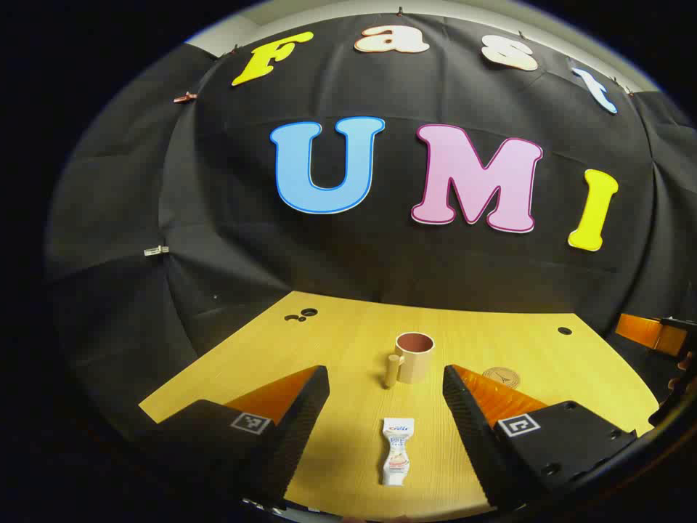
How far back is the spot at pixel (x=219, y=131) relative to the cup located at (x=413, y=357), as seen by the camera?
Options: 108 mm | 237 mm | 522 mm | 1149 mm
237 mm
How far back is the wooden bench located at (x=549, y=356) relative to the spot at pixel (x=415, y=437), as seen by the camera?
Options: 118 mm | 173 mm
118 mm
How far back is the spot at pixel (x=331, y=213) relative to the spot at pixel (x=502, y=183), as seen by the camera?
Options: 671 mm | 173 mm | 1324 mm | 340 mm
173 mm
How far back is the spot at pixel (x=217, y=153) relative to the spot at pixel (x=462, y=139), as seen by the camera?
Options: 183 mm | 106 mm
183 mm
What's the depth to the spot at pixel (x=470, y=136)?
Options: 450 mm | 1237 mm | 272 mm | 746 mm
450 mm
